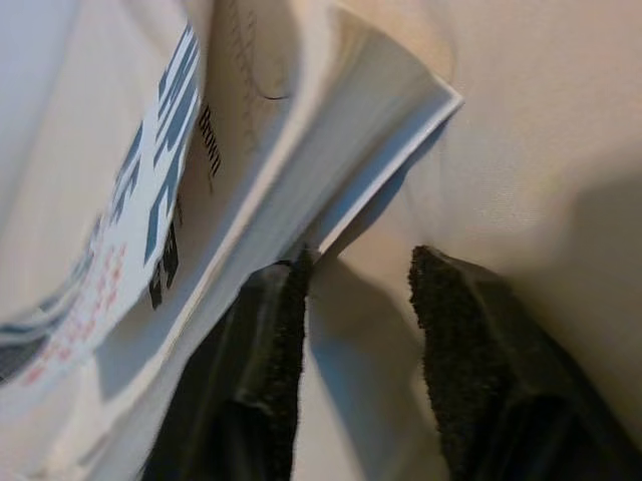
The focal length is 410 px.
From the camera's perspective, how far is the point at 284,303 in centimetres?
7.6

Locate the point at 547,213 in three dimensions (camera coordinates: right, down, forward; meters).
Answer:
(0.044, -0.004, 0.079)

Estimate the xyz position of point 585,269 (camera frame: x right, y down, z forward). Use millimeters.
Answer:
(49, 6, 75)

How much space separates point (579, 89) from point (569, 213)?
0.023 m

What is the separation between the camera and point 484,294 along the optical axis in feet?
0.233

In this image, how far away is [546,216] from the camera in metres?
0.079

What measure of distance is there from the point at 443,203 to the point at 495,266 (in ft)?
0.059

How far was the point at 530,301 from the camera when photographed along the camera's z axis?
7.9 cm

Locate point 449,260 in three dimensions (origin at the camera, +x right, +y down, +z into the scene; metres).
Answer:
(0.027, 0.005, 0.084)

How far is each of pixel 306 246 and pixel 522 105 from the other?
0.190 feet

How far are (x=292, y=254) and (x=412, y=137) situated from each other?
0.040m

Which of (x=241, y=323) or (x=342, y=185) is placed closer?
(x=241, y=323)

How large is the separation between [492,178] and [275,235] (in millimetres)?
52

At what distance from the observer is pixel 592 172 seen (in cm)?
7.4

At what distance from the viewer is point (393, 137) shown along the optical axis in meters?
0.091

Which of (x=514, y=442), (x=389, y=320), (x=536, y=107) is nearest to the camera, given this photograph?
(x=514, y=442)

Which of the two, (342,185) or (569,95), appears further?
(342,185)

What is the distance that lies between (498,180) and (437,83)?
0.024 metres

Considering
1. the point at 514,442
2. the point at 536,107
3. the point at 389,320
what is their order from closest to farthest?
the point at 514,442 → the point at 536,107 → the point at 389,320

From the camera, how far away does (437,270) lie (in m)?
0.085

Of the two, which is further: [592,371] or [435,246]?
[435,246]

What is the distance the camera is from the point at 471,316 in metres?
0.071

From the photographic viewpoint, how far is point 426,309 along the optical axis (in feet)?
0.299
